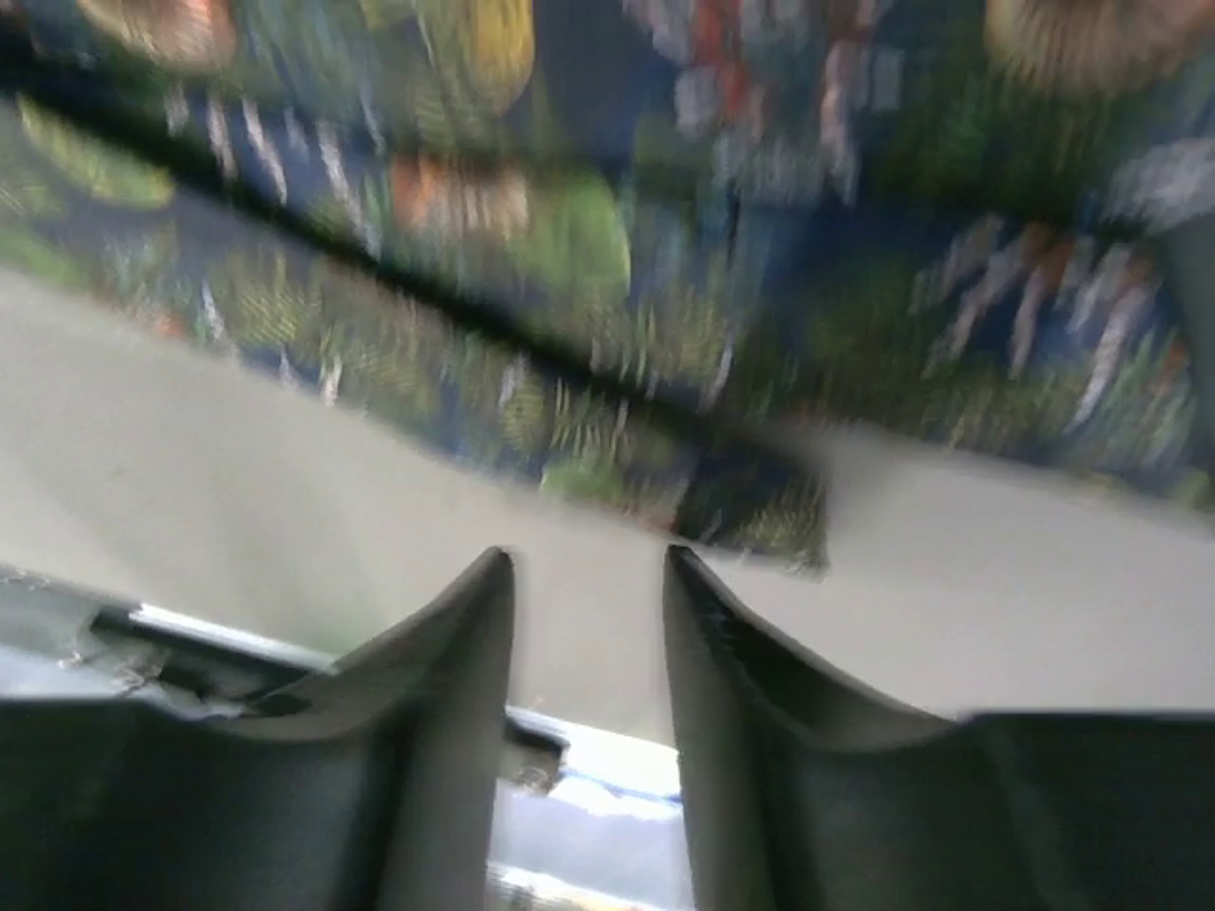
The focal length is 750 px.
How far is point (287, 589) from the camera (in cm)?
23.0
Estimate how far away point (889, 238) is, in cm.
8.5
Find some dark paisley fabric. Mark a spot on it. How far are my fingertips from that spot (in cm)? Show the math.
Where the fingertips would meet: at (588, 563), depth: about 14.9 cm
Dark paisley fabric: at (593, 241), depth: about 9.4 cm
Ahead = object depth - fingertip depth = 9.4 - 14.9 = -5.5 cm
Right of the fingertips: about 0.2 cm
Down from the fingertips: about -4.8 cm
Total distance = sqrt(ahead^2 + right^2 + down^2) = sqrt((-5.5)^2 + 0.2^2 + (-4.8)^2) = 7.3 cm
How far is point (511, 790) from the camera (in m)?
0.373
